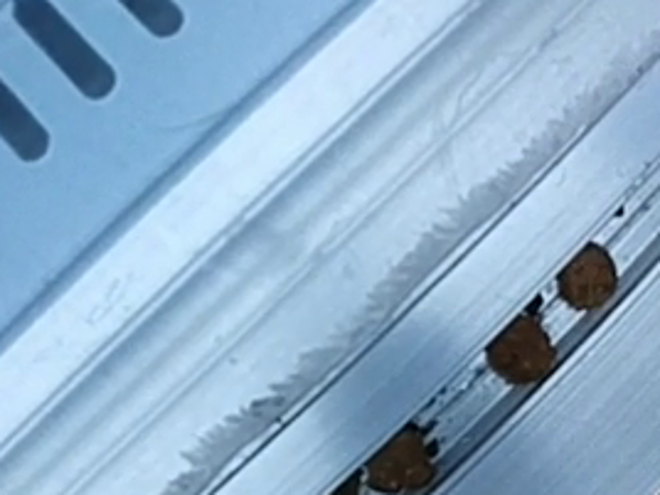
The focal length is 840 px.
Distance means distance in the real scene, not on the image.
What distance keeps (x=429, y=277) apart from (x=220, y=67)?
0.115 ft

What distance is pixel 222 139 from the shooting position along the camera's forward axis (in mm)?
97

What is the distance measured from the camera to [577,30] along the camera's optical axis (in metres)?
0.10

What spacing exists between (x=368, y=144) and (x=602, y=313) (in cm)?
3.6

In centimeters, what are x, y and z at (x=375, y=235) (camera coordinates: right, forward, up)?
(0.5, 9.8, 0.1)

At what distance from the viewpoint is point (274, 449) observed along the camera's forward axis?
0.10 m

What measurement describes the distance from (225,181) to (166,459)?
0.03 metres

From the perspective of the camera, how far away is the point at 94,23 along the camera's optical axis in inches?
3.83

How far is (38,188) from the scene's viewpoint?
3.77 inches

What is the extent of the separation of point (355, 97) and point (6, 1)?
0.150 feet

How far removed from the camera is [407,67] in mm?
99

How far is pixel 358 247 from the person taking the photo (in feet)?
0.32

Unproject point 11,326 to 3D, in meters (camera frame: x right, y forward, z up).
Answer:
(-0.038, 0.094, -0.009)

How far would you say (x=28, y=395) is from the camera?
0.308 ft

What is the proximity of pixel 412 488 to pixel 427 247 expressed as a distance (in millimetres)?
29

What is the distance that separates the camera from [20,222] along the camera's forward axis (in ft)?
0.31

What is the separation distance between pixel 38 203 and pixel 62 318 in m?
0.01

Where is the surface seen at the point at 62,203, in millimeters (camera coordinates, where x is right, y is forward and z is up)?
(-32, 96, 5)
